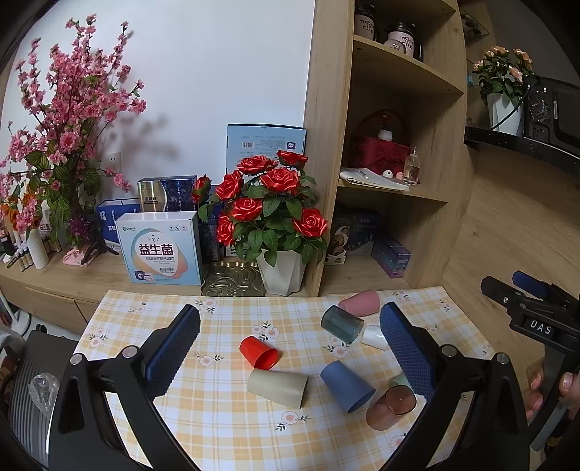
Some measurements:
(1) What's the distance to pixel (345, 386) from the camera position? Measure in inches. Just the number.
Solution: 13.3
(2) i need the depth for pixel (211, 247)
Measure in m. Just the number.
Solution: 0.791
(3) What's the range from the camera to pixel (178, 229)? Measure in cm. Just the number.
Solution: 59.1
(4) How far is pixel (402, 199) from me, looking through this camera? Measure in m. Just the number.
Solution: 0.833
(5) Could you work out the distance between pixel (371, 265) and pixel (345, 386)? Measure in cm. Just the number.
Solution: 63.5
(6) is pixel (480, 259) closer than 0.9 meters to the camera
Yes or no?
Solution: Yes
